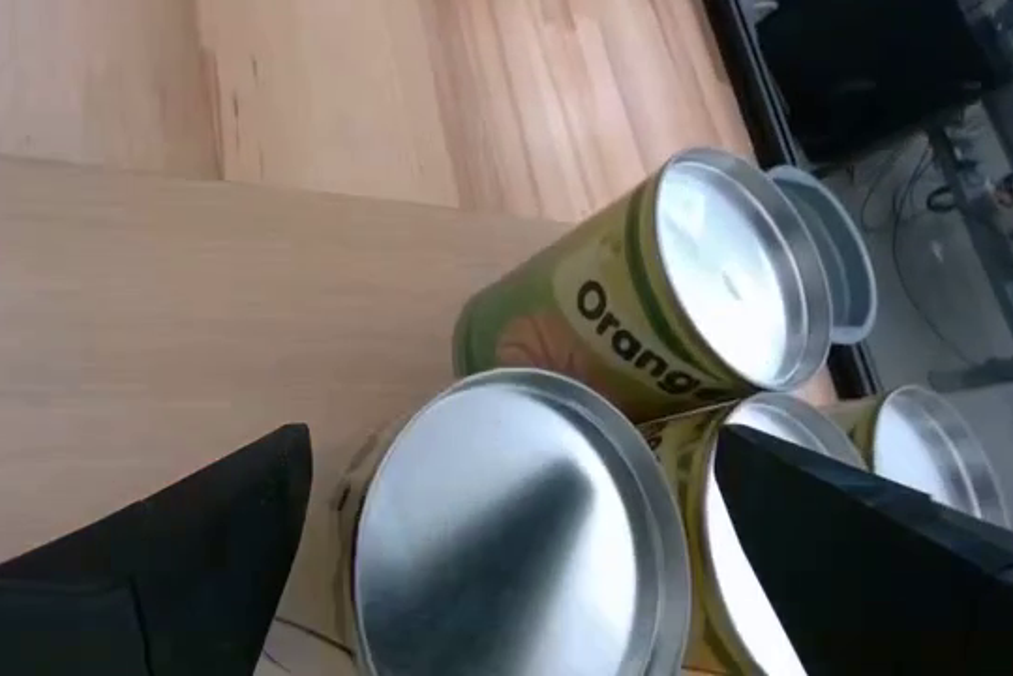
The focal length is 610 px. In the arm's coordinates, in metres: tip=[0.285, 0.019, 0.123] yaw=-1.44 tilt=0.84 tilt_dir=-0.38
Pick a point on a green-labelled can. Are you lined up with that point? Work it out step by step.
Green-labelled can: at (740, 645)
Spot straight below the gripper: (490, 456)
Gap right in the image ≈ 0.050 m
Gap up in the image ≈ -0.035 m
Image right, in the arm's axes = (cos(yaw), sin(yaw)) = (cos(-1.44), sin(-1.44)) = (0.130, -0.991)
Image up, in the arm's axes = (-sin(yaw), cos(yaw)) = (0.991, 0.130)
Move = gap right × image right + gap up × image up = 0.050 × (0.130, -0.991) + (-0.035) × (0.991, 0.130) = (-0.028, -0.054) m
Target = tip + move = (0.285, 0.019) + (-0.028, -0.054) = (0.257, -0.035) m
Distance to move = √((-0.028)² + (-0.054)²) = 0.061 m
Lined up (within 0.02 m)? 0.061 ≥ 0.02, so no
